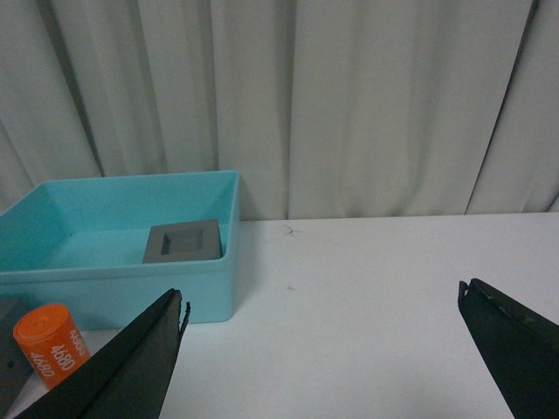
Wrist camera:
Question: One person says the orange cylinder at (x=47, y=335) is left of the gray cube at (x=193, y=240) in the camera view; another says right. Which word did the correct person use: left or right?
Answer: left

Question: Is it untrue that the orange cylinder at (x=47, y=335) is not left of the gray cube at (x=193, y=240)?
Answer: yes

